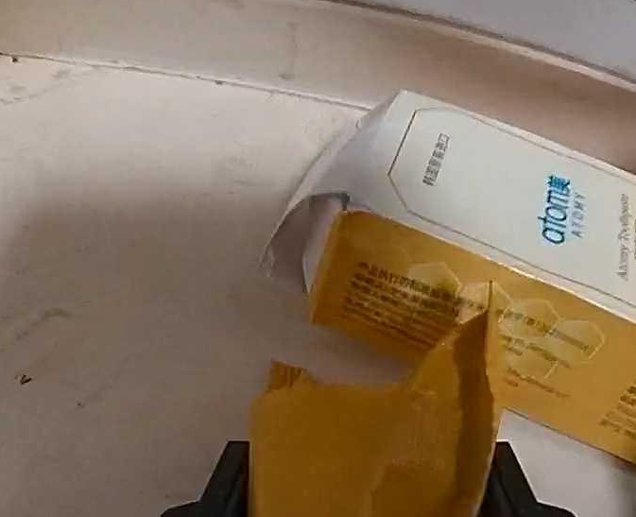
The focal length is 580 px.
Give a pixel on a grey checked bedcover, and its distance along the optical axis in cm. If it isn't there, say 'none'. none
distance from camera to the yellow box at [552, 316]? Tell me briefly. If it isn't there, say 'none'. Depth: 11.3 cm.
